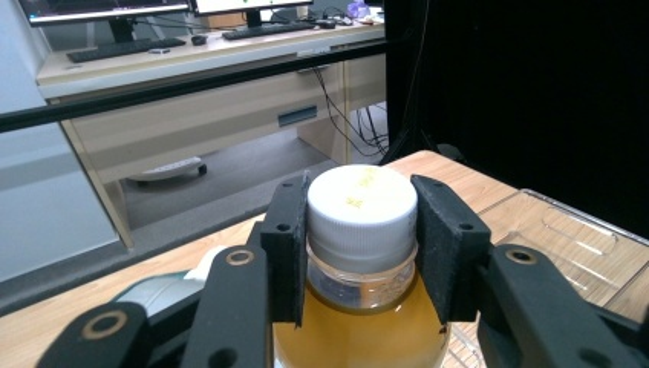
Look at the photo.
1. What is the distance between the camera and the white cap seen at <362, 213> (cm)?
8.0 centimeters.
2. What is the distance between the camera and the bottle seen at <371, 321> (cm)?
8.0 centimeters.
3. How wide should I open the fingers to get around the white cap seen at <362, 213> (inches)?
1.1 inches.
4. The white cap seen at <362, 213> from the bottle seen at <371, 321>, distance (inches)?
1.0 inches.
